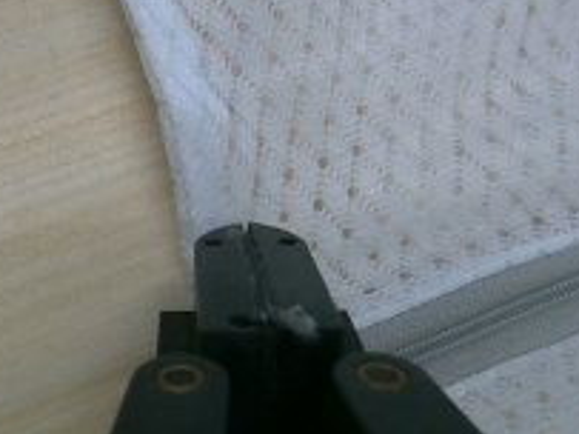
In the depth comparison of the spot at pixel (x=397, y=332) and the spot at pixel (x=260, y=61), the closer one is the spot at pixel (x=397, y=332).
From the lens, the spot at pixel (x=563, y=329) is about 6 inches away.
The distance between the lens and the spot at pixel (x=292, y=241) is 4 inches.
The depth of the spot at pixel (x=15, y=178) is 5 inches.
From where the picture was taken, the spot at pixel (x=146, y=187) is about 5 inches away.
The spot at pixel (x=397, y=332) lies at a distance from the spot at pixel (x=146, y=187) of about 2 inches.
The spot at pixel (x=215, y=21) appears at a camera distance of 5 inches.
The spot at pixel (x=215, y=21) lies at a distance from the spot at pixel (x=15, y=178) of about 2 inches.
